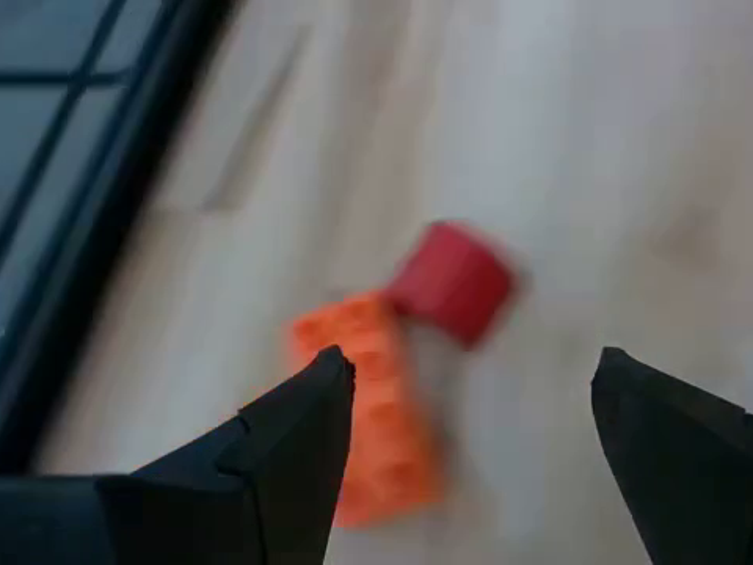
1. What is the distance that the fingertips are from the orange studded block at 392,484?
4.4 cm
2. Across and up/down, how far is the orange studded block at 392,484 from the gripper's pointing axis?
left by 1.8 cm; down by 3.9 cm
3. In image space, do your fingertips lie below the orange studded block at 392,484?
no
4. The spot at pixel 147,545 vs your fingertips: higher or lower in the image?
lower
